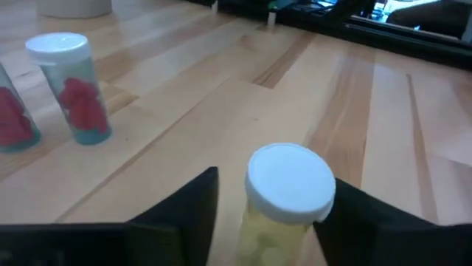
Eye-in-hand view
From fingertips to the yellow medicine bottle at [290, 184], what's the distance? 4.0 centimetres
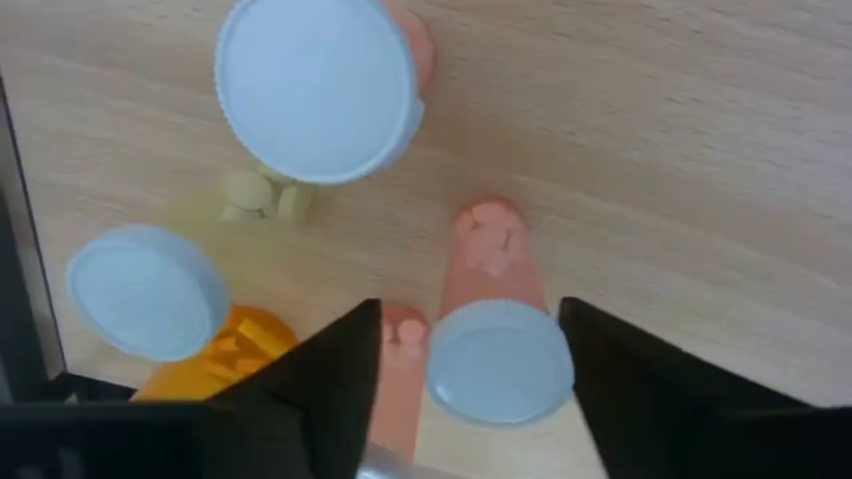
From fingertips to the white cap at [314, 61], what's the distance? 7.5 centimetres
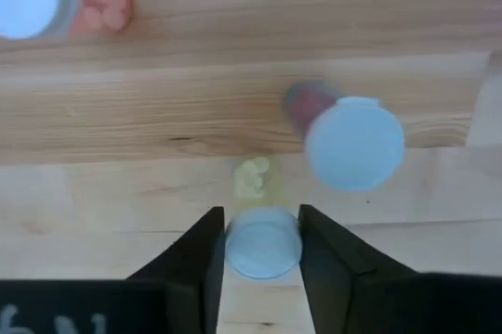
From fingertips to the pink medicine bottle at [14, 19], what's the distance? 9.0 centimetres
